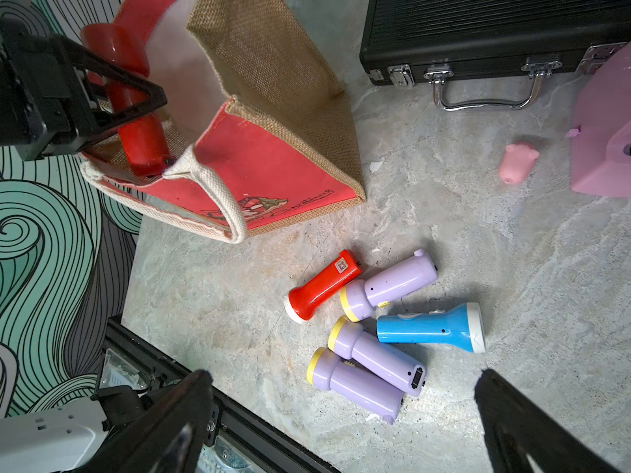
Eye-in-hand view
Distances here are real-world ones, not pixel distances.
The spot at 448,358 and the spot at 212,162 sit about 325 millimeters from each other.
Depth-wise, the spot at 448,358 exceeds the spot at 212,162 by 76 millimeters.
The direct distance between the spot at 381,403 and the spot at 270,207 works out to 269 millimeters.
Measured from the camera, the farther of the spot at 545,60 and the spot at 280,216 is the spot at 280,216.
